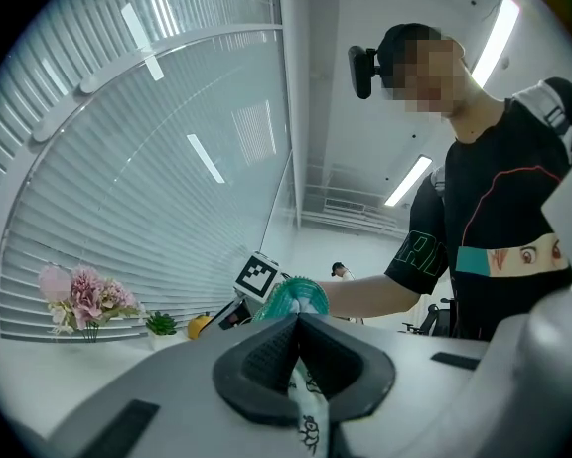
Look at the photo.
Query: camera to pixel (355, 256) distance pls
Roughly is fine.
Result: 3.4 m
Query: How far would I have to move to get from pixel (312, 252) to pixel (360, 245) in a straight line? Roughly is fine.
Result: 1.3 m
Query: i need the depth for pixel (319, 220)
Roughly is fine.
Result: 3.6 m
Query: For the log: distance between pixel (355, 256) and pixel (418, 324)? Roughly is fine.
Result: 2.3 m
